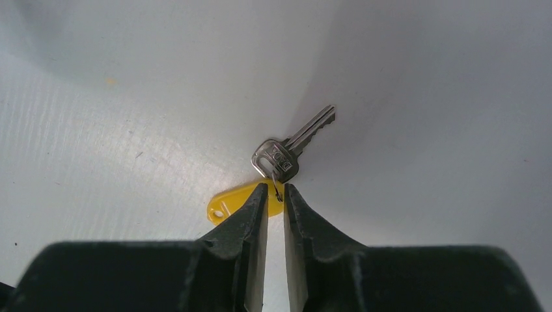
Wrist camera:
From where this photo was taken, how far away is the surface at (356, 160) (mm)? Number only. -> 153
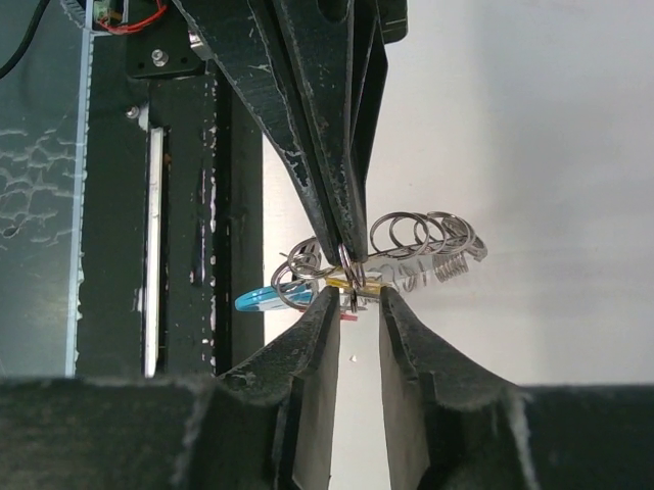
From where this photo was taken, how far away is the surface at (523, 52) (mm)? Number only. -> 342
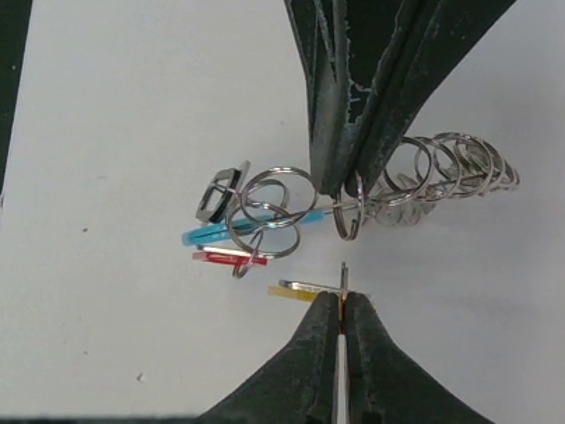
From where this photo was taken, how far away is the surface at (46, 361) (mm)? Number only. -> 283
